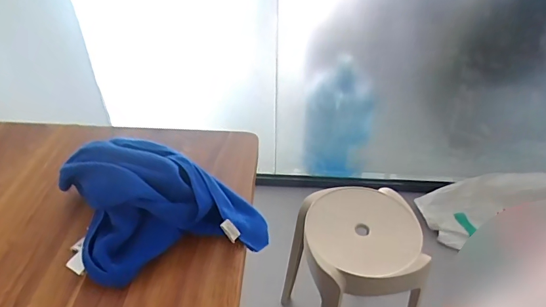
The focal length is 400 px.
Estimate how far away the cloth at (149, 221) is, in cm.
50.8
